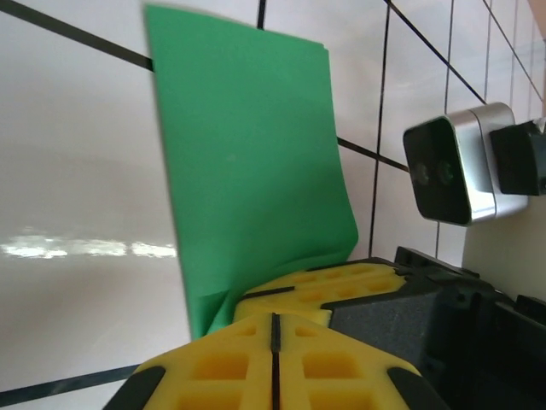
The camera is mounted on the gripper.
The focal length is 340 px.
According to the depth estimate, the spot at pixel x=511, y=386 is 10.1 centimetres from the camera.
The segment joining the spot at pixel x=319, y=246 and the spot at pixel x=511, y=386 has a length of 9.0 centimetres.
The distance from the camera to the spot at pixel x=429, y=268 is 13.0 centimetres.
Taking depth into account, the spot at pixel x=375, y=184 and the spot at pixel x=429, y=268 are 8.5 centimetres apart.
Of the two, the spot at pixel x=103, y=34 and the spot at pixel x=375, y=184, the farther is the spot at pixel x=375, y=184.
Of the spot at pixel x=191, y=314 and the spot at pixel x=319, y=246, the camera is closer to the spot at pixel x=191, y=314.
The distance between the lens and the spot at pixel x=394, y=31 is 21.8 centimetres.
